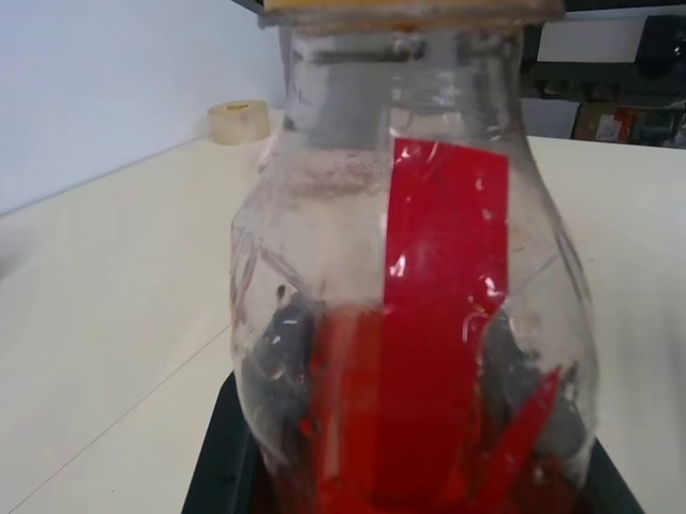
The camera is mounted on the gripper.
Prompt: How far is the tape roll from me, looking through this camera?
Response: 68.6 centimeters

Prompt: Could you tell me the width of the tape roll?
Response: 10.2 centimeters

